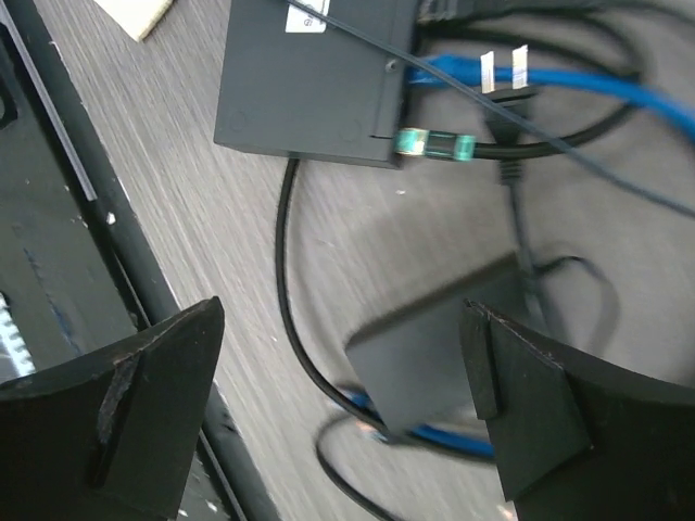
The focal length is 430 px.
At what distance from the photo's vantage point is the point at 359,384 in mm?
268

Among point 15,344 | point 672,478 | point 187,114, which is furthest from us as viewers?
point 15,344

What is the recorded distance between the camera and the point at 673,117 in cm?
17.1

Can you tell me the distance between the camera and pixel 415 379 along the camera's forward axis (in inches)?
8.74

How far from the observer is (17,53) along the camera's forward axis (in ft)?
0.98

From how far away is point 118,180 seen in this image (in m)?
0.29

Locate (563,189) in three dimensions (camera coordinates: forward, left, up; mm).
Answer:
(220, -111, 37)

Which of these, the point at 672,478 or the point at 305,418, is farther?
the point at 305,418

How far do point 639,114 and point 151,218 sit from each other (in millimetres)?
293

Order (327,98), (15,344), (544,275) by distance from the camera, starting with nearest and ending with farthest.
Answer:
1. (327,98)
2. (544,275)
3. (15,344)

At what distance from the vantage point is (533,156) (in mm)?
183

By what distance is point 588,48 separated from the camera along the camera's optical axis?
0.678ft

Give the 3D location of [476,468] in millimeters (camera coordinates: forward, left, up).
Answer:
(256, -77, -127)

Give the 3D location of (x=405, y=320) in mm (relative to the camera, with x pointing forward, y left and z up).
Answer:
(218, -29, -31)

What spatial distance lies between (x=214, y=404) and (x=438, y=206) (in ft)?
0.69

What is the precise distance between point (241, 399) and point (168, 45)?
0.24 metres

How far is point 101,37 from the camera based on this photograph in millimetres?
278

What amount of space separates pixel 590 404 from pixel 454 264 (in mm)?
170

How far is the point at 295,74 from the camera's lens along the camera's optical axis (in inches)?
8.20

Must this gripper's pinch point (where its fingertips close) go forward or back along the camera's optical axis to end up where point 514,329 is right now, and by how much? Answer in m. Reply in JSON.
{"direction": "back", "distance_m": 0.037}

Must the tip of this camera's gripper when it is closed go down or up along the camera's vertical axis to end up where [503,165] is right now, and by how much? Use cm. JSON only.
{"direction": "up", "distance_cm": 6.0}

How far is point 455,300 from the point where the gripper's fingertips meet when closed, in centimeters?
8.1

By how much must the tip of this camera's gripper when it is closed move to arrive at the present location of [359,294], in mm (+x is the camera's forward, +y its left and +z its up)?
(109, -9, -3)

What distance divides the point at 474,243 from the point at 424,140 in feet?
0.24

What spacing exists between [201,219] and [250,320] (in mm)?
74

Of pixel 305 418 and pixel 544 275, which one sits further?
pixel 305 418

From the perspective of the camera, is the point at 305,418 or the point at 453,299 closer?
the point at 453,299
